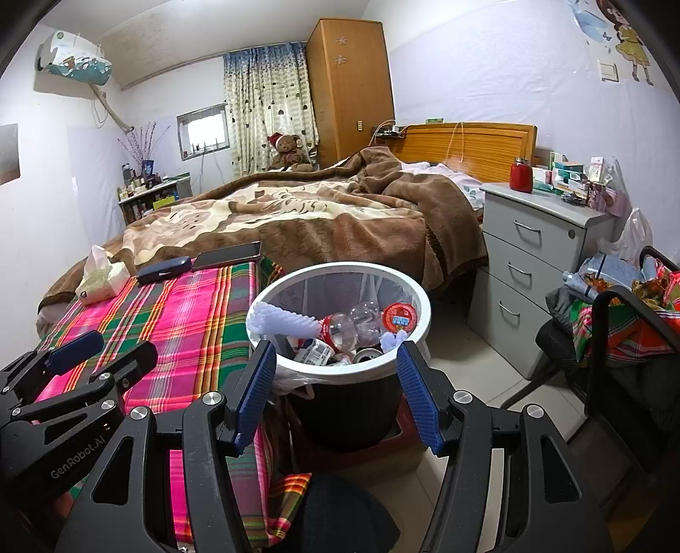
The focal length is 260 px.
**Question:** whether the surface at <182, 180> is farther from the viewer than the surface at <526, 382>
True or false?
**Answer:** true

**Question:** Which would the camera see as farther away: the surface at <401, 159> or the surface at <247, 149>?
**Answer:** surface at <247, 149>

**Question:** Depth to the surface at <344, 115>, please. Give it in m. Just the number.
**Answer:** 1.79

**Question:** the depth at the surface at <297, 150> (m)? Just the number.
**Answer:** 2.42

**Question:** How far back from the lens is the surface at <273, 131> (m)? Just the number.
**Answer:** 2.36

